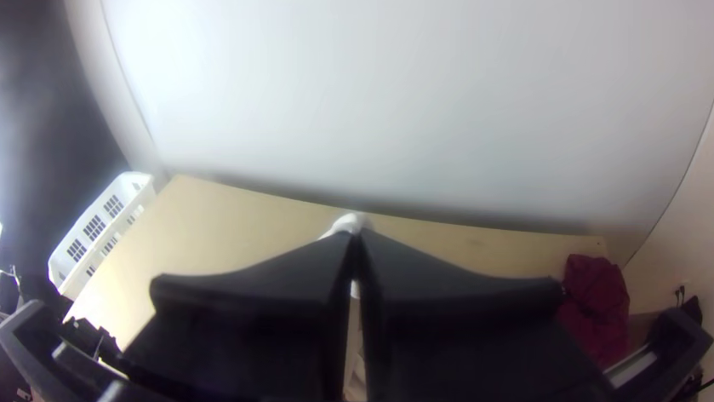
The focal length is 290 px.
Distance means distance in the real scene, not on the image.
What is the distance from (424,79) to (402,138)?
0.145 metres

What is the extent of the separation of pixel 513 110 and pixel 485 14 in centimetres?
18.7

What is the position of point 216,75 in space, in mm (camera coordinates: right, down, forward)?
(-373, -319, 654)

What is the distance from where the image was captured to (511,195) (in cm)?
61.1

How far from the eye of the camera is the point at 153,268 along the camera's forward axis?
0.579 meters

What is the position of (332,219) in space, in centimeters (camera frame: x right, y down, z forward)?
(-5.4, 4.1, 64.0)

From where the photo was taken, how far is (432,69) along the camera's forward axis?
1.548 ft

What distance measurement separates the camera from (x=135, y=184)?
910 millimetres

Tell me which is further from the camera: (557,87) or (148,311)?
(148,311)

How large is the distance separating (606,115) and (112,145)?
2.141 metres

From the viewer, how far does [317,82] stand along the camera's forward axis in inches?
22.64

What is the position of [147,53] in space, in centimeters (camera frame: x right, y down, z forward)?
(-69.8, -45.4, 68.5)

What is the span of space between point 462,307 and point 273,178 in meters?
0.862

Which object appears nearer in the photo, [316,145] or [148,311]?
[148,311]

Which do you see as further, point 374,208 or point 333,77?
point 374,208

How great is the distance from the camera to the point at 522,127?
0.487 meters

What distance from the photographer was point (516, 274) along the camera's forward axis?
473mm

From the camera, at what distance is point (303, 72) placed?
0.567 m

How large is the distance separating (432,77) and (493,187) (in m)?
0.291

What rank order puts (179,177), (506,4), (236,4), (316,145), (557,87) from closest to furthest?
(506,4)
(557,87)
(236,4)
(316,145)
(179,177)

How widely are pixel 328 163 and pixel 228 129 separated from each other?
32.7cm

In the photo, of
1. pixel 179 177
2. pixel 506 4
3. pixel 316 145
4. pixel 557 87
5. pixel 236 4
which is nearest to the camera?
pixel 506 4

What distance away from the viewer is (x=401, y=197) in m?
0.728
